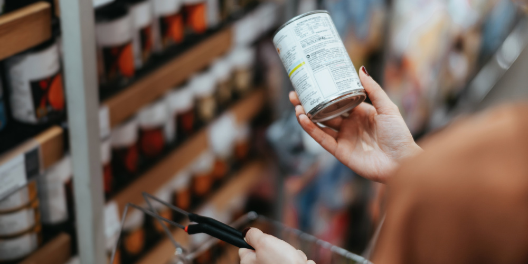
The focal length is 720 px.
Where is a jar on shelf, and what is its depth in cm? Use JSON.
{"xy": [36, 84], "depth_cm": 87.2}
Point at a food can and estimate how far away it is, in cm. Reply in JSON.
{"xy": [318, 65], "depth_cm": 81.2}
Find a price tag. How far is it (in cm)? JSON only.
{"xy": [111, 220], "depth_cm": 101.5}
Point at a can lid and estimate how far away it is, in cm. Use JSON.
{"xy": [297, 18], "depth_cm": 81.8}
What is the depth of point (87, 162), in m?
0.914
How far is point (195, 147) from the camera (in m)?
1.183
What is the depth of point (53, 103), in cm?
89.6
